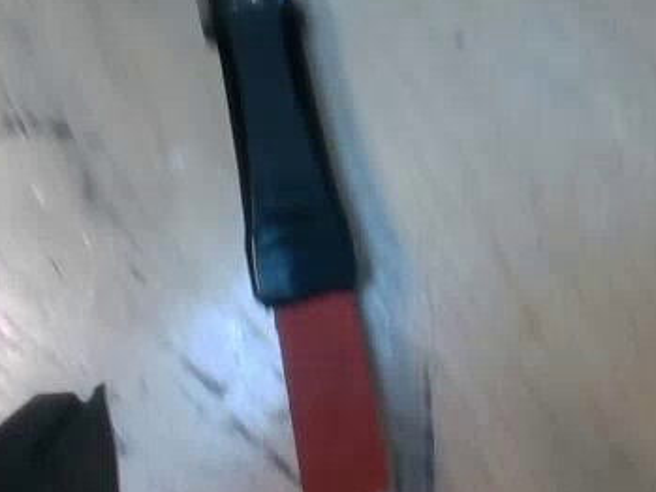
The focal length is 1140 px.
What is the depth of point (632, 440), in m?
0.29
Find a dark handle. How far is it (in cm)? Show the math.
Location: (299, 239)
Opposite edges: (257, 6), (308, 298)
Size in the image = √((308 - 257)² + (298 - 6)²) = 296 px
Physical size ≈ 7.2 cm
Distance from the camera = focal length · physical size / size in the image = 1140 · 7.2 / 296 = 27.7 cm
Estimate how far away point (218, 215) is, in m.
0.30
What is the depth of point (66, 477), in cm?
10.1
